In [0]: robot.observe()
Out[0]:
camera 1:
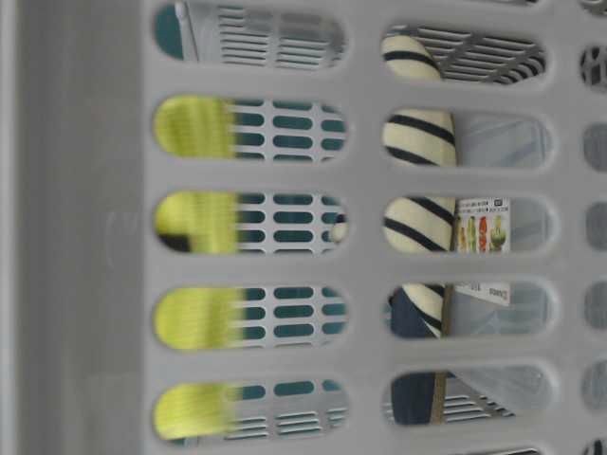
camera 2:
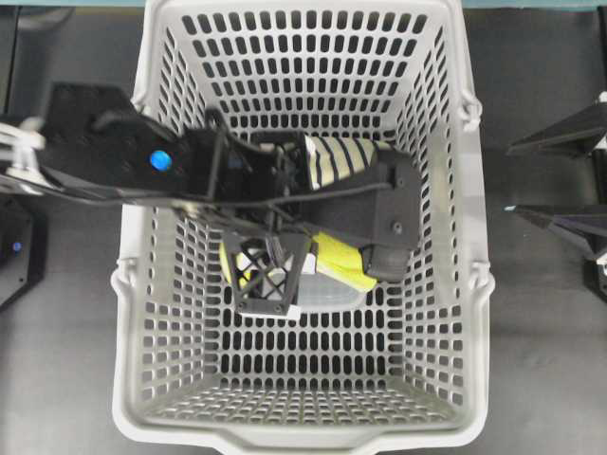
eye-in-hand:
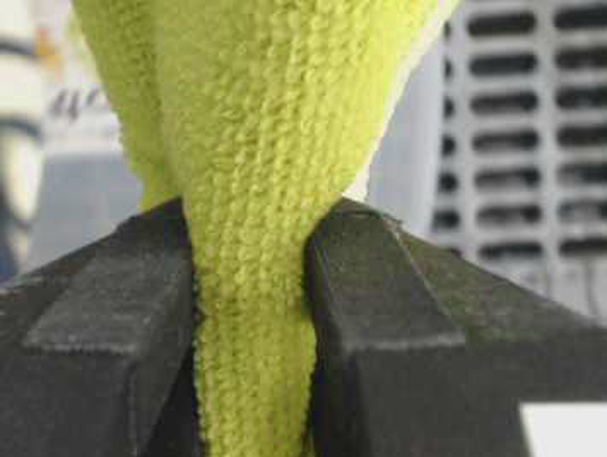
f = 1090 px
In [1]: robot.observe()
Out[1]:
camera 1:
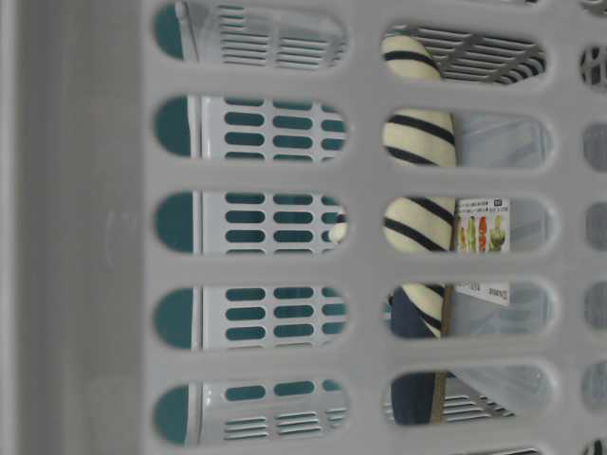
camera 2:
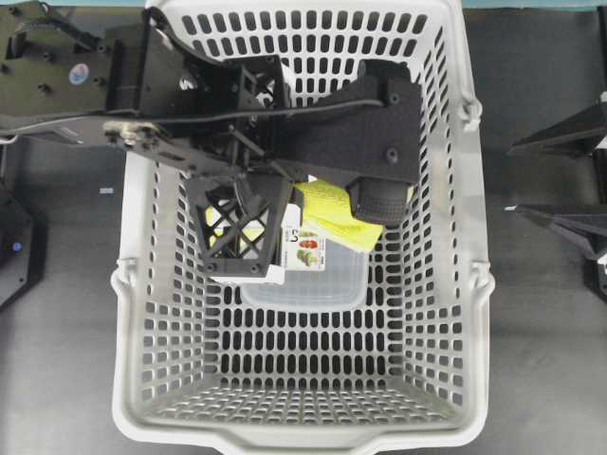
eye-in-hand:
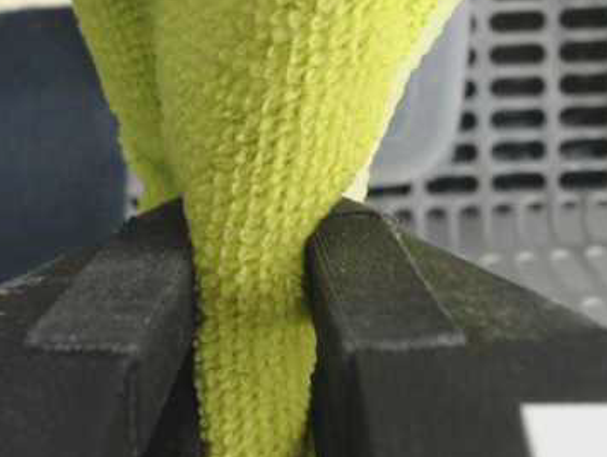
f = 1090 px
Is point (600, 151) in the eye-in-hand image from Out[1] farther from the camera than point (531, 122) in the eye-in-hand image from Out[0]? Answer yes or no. yes
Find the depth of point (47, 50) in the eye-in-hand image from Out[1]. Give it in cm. 32.1cm
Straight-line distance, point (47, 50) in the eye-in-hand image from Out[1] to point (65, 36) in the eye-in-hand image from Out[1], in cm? 0.7cm
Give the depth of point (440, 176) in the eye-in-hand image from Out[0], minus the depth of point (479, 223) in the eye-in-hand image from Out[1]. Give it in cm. -7.3cm
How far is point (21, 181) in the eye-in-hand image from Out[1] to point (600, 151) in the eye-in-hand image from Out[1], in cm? 21.7cm
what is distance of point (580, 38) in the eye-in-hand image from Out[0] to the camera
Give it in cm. 31.9cm
